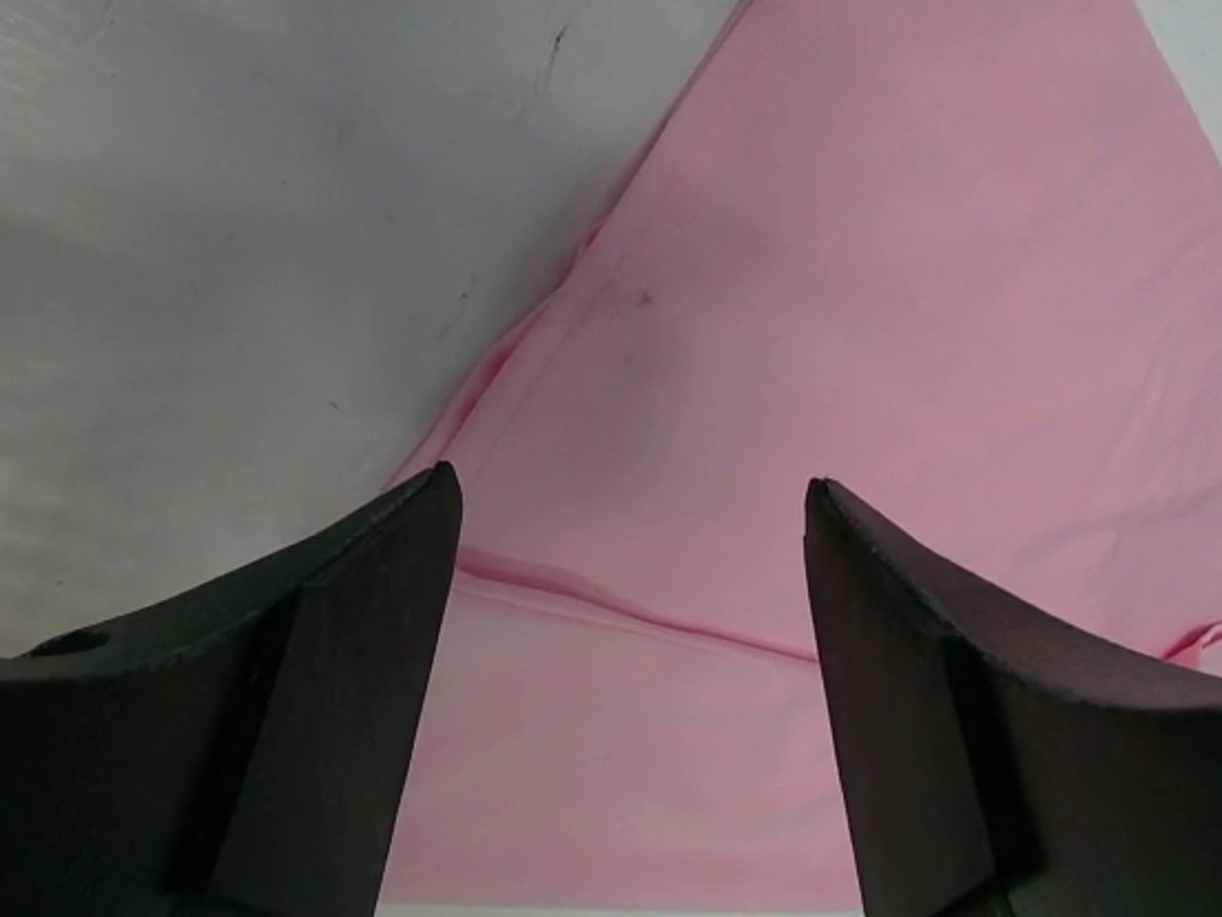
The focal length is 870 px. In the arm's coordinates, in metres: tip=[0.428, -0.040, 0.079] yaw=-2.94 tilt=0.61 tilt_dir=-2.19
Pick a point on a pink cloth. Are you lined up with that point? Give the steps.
Pink cloth: pixel (928, 253)
Spot straight below the gripper: (512, 350)
Error right in the picture ≈ 0.119 m
Error up in the picture ≈ 0.007 m
Picture right, in the arm's axes = (cos(yaw), sin(yaw)) = (cos(-2.94), sin(-2.94)) = (-0.980, -0.200)
Picture up, in the arm's axes = (-sin(yaw), cos(yaw)) = (0.200, -0.980)
Move = error right * picture right + error up * picture up = 0.119 * (-0.980, -0.200) + 0.007 * (0.200, -0.980) = (-0.115, -0.031) m
Goal = tip + move = (0.428, -0.040) + (-0.115, -0.031) = (0.313, -0.071) m
Distance to move = sqrt((-0.115)^2 + (-0.031)^2) = 0.119 m
Lined up (within 0.02 m)? 0.119 >= 0.02, so no
